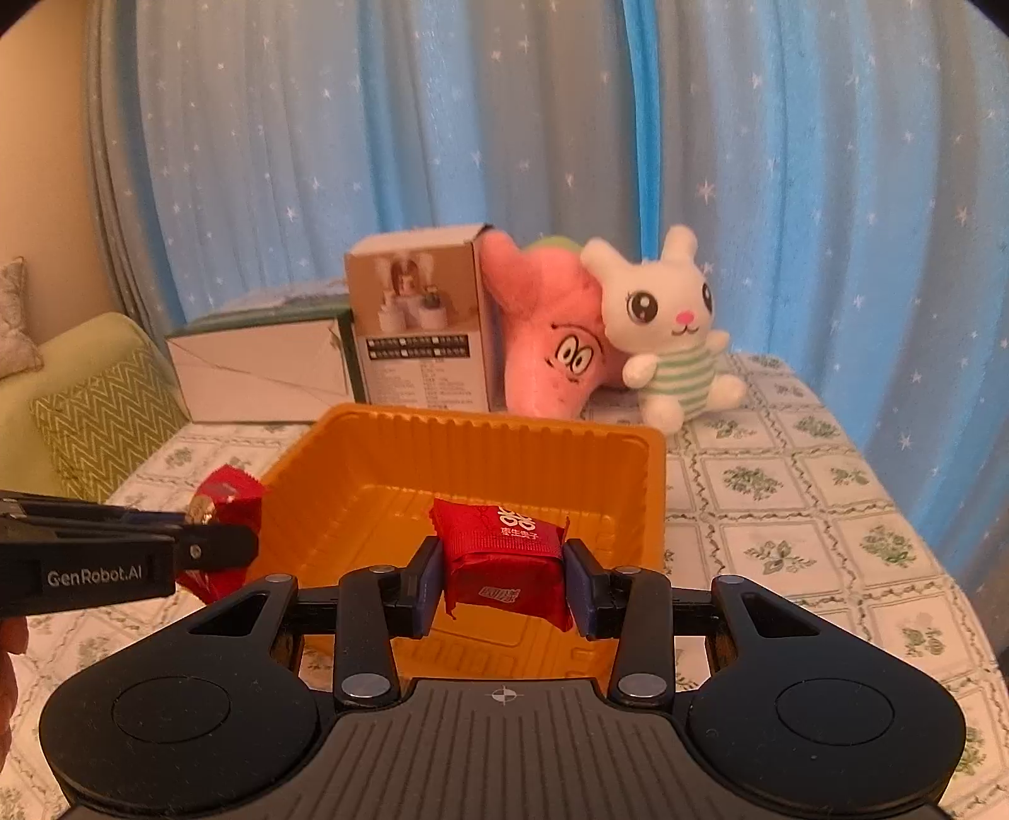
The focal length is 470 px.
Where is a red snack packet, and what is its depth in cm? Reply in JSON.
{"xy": [502, 556], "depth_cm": 12.8}
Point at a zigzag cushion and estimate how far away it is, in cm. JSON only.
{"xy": [99, 428], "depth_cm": 84.0}
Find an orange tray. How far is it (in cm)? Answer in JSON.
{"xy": [348, 496], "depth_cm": 38.0}
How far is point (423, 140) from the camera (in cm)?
62.6
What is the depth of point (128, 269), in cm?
101.5
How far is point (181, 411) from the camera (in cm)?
105.4
